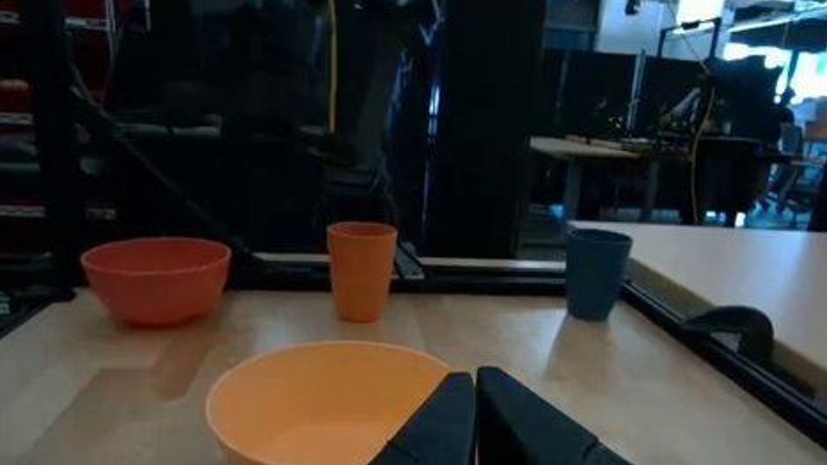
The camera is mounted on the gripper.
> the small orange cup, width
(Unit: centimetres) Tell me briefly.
7.2cm wide.
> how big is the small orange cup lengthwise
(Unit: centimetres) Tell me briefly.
It's 12.0cm long.
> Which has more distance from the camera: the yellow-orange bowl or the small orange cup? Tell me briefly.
The small orange cup is further away.
